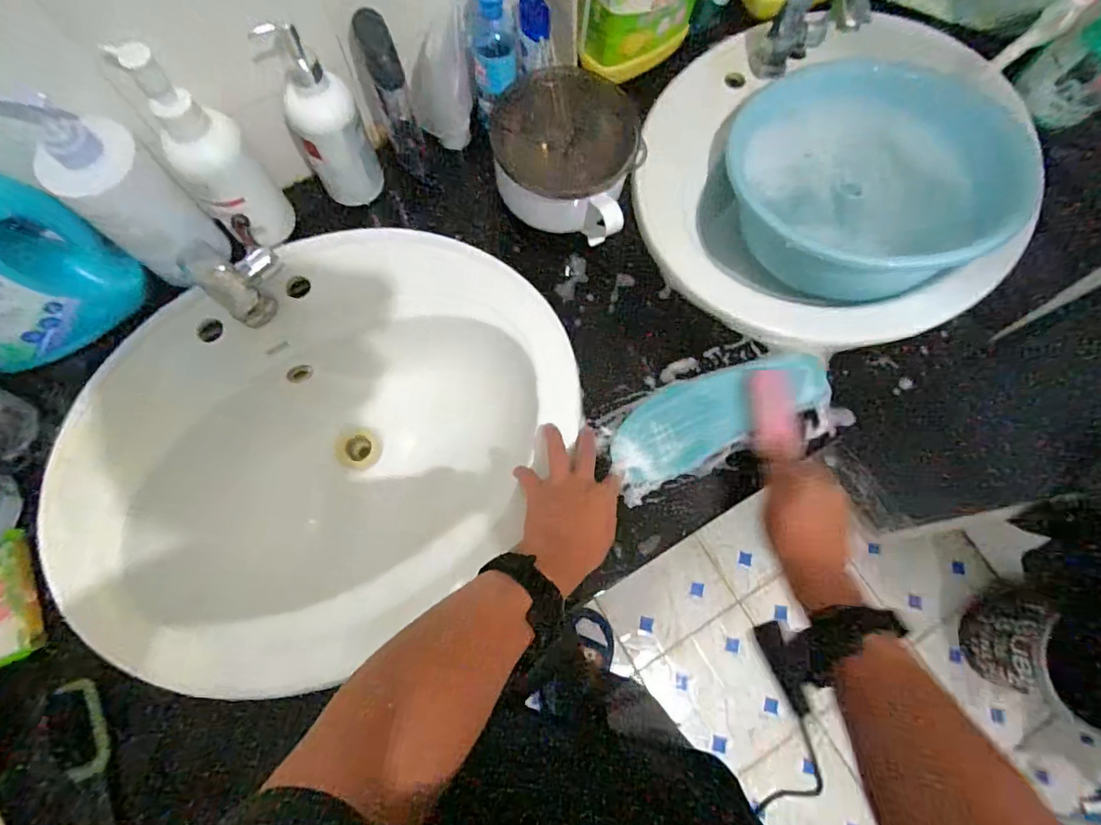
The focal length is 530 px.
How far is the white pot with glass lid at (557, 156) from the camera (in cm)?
60.5
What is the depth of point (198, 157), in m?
0.484
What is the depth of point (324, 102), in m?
0.496
